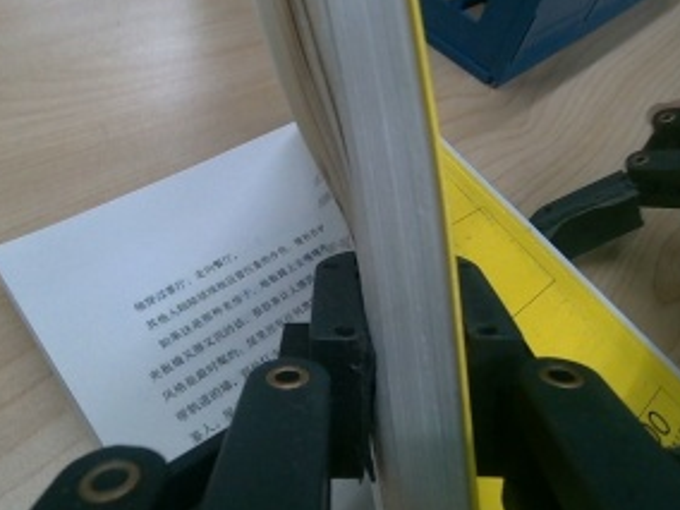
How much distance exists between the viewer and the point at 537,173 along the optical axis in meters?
0.24

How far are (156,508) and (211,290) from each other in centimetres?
10.4

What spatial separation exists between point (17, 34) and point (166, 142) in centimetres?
8.7

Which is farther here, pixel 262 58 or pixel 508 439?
pixel 262 58

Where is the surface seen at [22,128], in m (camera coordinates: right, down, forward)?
(-0.117, -0.047, 0.190)

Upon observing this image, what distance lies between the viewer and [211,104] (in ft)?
0.72

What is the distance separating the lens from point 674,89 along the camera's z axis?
0.31 metres

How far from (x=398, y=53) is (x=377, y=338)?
4.0cm

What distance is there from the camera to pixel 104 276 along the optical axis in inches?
5.95

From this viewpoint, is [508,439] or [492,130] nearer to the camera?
[508,439]

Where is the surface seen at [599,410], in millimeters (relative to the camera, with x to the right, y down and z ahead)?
(32, 19, 63)

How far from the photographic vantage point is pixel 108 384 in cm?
13.5

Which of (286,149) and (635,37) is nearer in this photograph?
(286,149)

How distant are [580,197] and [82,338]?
6.78 inches

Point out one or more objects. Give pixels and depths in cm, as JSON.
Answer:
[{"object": "white printed page", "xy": [178, 290], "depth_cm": 15.3}]

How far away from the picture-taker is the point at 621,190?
187 millimetres

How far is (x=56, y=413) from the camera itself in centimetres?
13.6

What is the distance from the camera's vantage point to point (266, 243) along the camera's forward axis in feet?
0.55
